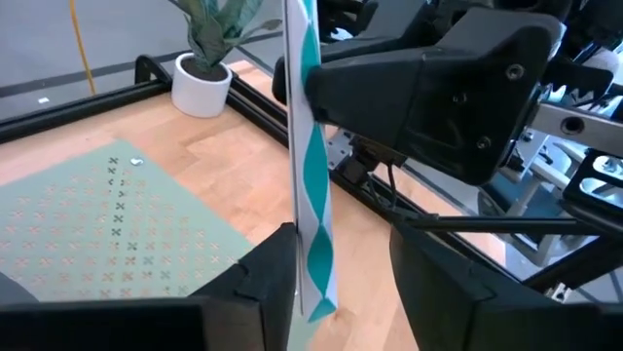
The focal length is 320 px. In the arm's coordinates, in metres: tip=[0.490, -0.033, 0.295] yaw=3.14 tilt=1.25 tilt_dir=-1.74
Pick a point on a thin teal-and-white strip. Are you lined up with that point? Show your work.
Thin teal-and-white strip: at (311, 175)
Where the gripper would land, going straight down: (337, 240)
Error right in the image ~ -0.019 m
Error up in the image ~ 0.005 m
Image right, in the arm's axes = (cos(yaw), sin(yaw)) = (cos(3.14), sin(3.14)) = (-1.000, 0.002)
Image up, in the arm's axes = (-sin(yaw), cos(yaw)) = (-0.002, -1.000)
Move = error right * image right + error up * image up = -0.019 * (-1.000, 0.002) + 0.005 * (-0.002, -1.000) = (0.019, -0.005) m
Goal = tip + move = (0.490, -0.033) + (0.019, -0.005) = (0.509, -0.038) m
Distance to move = sqrt(0.019**2 + (-0.005)**2) = 0.01965 m
Lined up (within 0.02 m)? 0.01965 < 0.02, so yes
